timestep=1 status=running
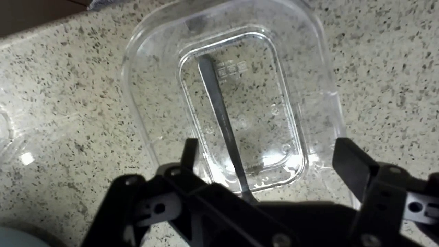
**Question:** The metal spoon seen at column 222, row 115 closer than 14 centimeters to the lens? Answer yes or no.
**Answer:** No

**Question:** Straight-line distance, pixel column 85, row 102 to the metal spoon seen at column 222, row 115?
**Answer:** 13.6 centimeters

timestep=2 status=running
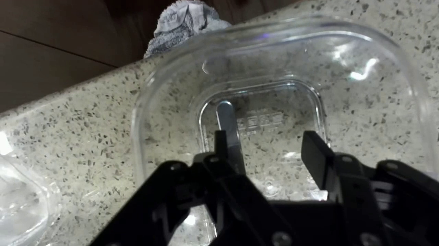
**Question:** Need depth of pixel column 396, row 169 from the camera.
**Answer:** 11.5 centimeters

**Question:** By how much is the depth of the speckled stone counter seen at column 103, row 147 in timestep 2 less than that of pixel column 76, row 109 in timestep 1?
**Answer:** 5.2 centimeters

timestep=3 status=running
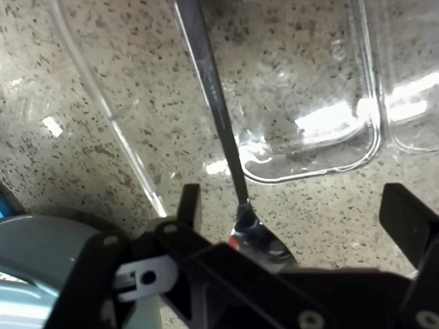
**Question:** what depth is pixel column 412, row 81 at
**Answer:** 18.4 centimeters

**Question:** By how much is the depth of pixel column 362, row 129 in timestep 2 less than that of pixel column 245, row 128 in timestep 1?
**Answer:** 5.7 centimeters

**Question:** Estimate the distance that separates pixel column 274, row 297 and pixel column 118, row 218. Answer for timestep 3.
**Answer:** 23.7 centimeters

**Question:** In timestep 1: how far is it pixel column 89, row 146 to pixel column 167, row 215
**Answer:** 18.4 centimeters

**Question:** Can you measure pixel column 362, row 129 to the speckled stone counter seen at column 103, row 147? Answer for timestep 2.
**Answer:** 20.1 centimeters

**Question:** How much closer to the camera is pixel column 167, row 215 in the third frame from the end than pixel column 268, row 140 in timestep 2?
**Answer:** 7.7 centimeters

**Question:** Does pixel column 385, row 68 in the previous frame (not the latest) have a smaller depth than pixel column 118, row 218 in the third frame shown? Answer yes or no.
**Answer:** Yes

